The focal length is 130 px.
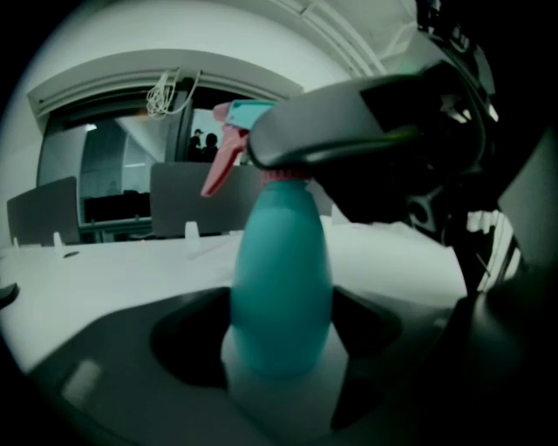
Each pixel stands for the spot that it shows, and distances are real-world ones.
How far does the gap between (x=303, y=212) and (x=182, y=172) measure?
45.1cm

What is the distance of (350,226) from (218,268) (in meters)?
0.76

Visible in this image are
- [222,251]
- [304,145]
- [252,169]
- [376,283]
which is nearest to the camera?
[304,145]

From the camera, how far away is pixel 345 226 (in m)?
0.71

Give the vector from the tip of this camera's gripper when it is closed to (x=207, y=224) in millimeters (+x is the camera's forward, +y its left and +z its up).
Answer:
(300, 254, 51)

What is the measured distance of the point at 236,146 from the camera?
0.08 meters

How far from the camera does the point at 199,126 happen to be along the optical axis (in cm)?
75.2

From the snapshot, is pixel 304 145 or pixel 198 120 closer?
pixel 304 145

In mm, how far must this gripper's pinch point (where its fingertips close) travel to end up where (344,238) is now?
430

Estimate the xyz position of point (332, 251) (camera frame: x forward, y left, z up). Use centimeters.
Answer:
(34.1, -14.3, -7.6)

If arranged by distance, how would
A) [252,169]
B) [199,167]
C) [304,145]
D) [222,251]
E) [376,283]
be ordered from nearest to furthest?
[304,145]
[376,283]
[222,251]
[199,167]
[252,169]

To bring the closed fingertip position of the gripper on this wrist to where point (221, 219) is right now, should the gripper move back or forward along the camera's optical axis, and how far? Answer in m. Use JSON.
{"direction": "forward", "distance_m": 0.320}

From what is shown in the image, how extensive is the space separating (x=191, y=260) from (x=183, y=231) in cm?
18.8

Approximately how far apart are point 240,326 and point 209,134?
1.16m

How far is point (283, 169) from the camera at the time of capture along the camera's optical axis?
0.06 m

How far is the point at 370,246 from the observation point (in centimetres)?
37.8

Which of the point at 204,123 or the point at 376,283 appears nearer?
the point at 376,283

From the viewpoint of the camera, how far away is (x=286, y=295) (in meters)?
0.06

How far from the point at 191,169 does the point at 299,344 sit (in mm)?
483

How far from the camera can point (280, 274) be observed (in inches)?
2.38

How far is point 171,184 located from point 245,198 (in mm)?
251

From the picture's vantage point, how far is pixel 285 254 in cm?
6.2

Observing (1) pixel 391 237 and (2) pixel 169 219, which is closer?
(2) pixel 169 219

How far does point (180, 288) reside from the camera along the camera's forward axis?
6.01 inches

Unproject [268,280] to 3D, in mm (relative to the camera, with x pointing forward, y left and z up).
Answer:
(61, 6, -28)

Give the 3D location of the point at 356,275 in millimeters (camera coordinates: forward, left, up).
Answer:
(214, -140, -97)

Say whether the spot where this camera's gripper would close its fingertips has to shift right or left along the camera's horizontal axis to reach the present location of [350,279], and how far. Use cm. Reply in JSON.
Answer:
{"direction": "right", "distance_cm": 11.4}
